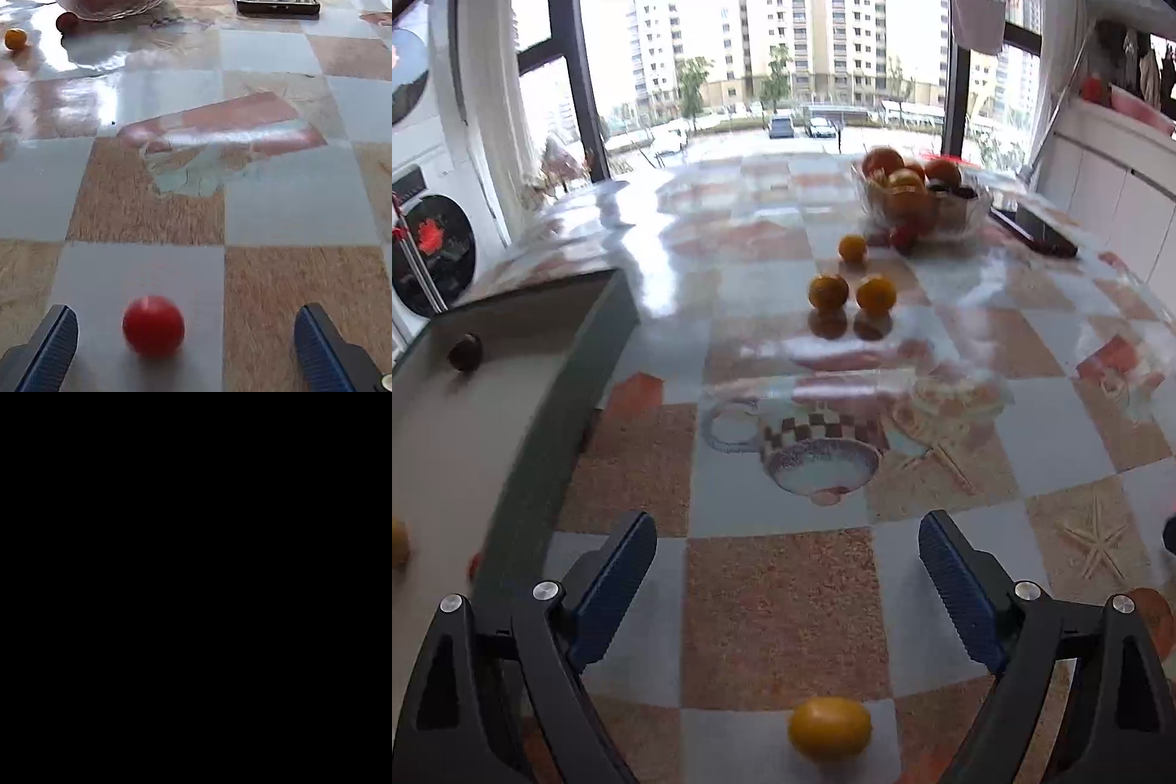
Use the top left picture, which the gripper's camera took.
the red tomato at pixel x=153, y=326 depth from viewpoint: 10.9 cm
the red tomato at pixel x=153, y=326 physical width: 2.0 cm
